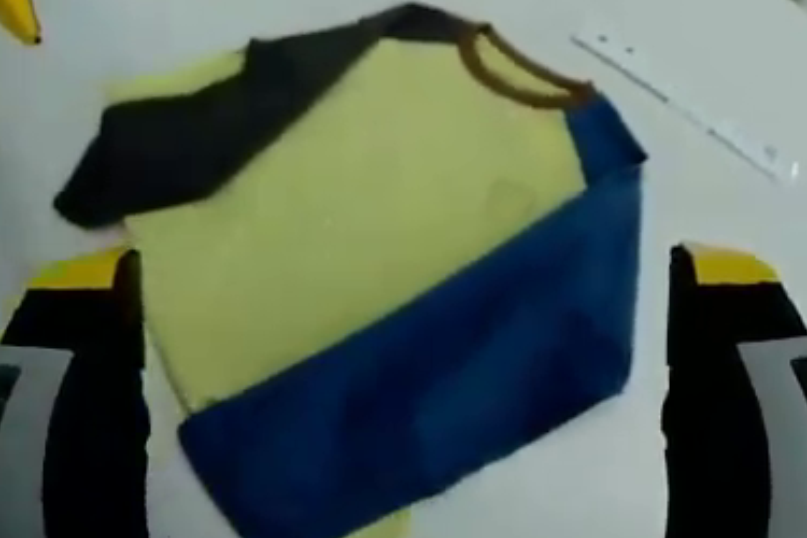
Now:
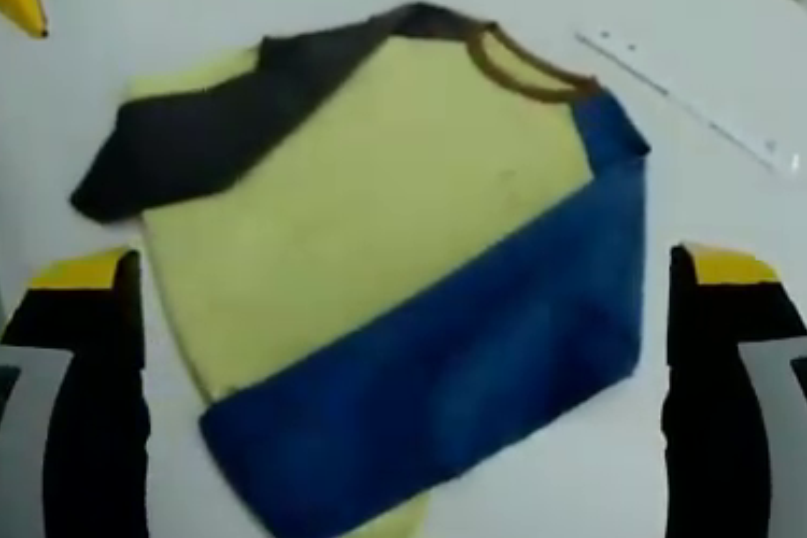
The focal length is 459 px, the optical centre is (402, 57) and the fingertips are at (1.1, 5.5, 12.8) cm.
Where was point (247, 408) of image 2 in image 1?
[226, 420]
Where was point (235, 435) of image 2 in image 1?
[215, 447]
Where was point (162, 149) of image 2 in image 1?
[145, 154]
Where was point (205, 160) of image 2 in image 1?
[188, 166]
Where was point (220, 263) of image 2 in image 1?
[204, 272]
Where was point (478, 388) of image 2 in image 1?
[464, 402]
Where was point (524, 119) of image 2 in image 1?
[516, 126]
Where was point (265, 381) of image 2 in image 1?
[244, 393]
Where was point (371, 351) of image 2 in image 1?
[354, 364]
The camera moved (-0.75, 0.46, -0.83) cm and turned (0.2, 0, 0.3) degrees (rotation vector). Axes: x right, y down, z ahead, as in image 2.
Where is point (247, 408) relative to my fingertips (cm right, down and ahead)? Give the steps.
In image 1: (226, 420)
Lens distortion: too large to triangulate
Depth by eye ≈ 16.0 cm
Right of the camera ≈ -7.3 cm
Down from the camera ≈ 16.6 cm
From the fingertips = (right, down, depth) - fingertips = (-7.3, 16.6, 16.0) - (1.1, 5.5, 12.8) = (-8.4, 11.1, 3.2) cm
Between the fingers? no
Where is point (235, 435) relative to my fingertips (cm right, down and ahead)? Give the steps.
In image 1: (215, 447)
Lens distortion: too large to triangulate
Depth by eye ≈ 14.7 cm
Right of the camera ≈ -7.7 cm
Down from the camera ≈ 17.5 cm
From the fingertips = (right, down, depth) - fingertips = (-7.7, 17.5, 14.7) - (1.1, 5.5, 12.8) = (-8.8, 12.0, 1.9) cm
Between the fingers? no
